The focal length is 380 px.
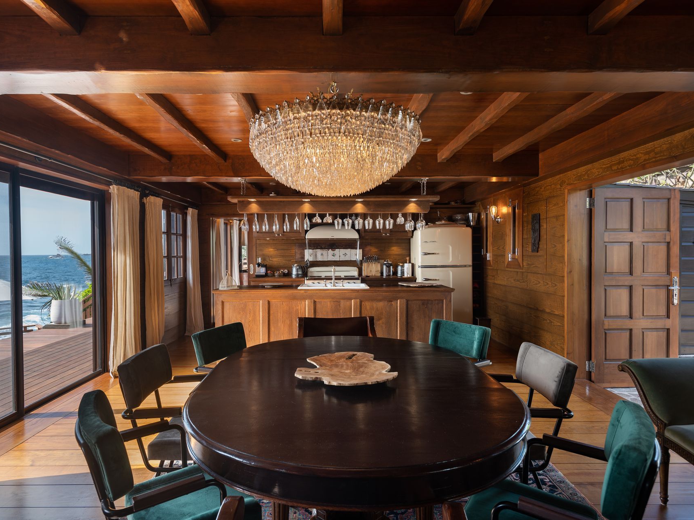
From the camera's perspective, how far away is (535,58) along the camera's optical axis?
1864 millimetres

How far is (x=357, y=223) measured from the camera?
5.57 metres

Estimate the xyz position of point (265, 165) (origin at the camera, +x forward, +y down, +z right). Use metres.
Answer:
(2.55, -0.63, -0.54)

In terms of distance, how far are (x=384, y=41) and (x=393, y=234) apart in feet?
18.1

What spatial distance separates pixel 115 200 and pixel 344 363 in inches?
142

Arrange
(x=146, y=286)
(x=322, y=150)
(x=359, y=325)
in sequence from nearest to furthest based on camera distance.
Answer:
(x=322, y=150) → (x=359, y=325) → (x=146, y=286)

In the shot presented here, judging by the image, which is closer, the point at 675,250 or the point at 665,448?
the point at 665,448

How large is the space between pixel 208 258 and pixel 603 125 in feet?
20.6

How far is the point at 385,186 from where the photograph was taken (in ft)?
21.6

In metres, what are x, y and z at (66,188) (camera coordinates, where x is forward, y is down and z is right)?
(4.00, -0.77, -2.98)

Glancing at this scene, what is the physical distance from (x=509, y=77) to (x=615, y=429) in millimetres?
1613

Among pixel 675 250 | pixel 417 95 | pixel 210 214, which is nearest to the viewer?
pixel 417 95

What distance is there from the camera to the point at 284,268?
24.5 ft

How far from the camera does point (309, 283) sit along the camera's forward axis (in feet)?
19.1

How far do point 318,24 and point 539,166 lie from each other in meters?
3.71

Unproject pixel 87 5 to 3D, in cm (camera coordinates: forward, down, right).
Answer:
(172, -116, -119)

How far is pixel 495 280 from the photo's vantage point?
643cm

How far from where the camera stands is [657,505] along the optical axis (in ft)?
7.26

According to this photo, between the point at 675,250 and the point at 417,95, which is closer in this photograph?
the point at 417,95

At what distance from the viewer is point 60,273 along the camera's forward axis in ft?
14.4

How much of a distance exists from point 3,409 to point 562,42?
4.90m

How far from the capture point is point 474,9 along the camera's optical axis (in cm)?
169
